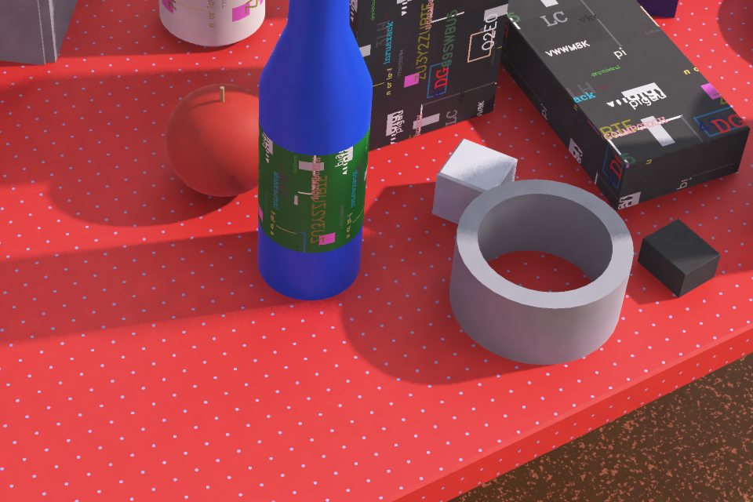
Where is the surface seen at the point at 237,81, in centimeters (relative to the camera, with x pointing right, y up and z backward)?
(-9.0, 10.9, -110.5)

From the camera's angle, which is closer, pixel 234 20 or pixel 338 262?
pixel 338 262

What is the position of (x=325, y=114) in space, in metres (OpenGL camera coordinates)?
(-0.026, 0.070, -0.878)

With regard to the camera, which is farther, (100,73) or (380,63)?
(100,73)

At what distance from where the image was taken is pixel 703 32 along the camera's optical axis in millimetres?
1166

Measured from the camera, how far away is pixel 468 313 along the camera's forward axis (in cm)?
95.7

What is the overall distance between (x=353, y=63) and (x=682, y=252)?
0.244 metres

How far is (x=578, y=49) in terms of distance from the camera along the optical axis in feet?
3.564

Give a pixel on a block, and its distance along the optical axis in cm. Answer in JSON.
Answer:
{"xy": [469, 178], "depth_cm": 100.4}

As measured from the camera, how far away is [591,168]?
1.055m

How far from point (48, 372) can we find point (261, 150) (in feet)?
0.553

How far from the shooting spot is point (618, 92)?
1.060 m

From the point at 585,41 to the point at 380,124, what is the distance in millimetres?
148

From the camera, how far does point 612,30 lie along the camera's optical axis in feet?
3.611

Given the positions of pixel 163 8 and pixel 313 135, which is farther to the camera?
pixel 163 8

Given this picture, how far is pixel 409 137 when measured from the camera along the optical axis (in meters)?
1.076

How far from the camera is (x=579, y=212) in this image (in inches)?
38.66

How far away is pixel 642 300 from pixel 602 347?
46 mm
